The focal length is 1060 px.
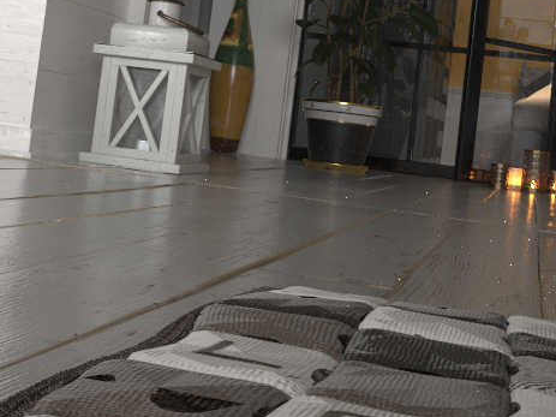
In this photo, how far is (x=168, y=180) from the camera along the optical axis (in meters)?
2.48

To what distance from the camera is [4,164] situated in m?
2.43

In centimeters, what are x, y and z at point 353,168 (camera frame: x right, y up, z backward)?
(33, 17, -460)

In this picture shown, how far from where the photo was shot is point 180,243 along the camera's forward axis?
1.32 metres

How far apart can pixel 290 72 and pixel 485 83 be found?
40.3 inches

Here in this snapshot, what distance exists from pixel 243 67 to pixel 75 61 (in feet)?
7.03

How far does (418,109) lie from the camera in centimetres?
526

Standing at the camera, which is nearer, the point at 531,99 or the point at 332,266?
the point at 332,266

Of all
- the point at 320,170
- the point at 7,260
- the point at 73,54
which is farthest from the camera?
the point at 320,170

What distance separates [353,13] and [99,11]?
5.71 feet

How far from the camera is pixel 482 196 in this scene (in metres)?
3.77

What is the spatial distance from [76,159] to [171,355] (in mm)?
2421

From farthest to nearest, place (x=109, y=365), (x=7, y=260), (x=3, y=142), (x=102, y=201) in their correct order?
1. (x=3, y=142)
2. (x=102, y=201)
3. (x=7, y=260)
4. (x=109, y=365)

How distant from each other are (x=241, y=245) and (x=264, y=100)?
3945mm

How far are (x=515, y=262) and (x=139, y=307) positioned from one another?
857mm

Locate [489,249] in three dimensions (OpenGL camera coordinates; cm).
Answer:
(35, -6, -177)

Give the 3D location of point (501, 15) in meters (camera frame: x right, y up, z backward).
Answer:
(1.03, 0.88, -4.81)

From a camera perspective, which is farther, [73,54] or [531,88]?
[531,88]

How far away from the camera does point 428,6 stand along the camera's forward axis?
205 inches

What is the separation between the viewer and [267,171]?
3742mm

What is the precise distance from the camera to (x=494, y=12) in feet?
15.7

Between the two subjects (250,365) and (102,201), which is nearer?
(250,365)

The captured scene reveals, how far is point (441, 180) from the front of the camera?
4.89m
